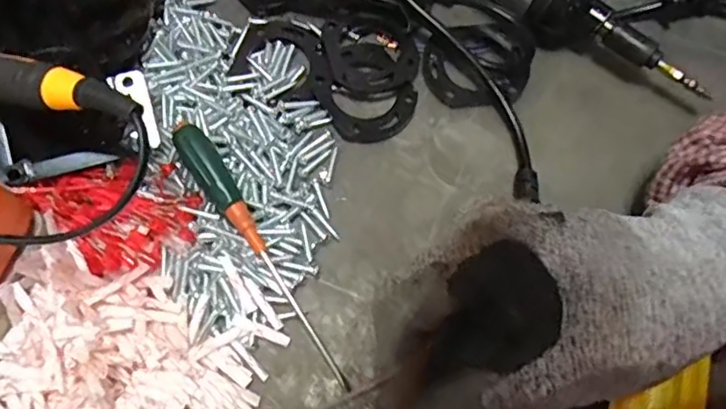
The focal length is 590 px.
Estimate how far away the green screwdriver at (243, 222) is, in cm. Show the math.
Opposite edges: (178, 125), (349, 384)
Real size across the view ≈ 14.6 cm
Apparent size = √((349 - 178)² + (384 - 125)²) = 310 px
Depth = focal length · real size / apparent size = 590 · 14.6 / 310 = 27.8 cm
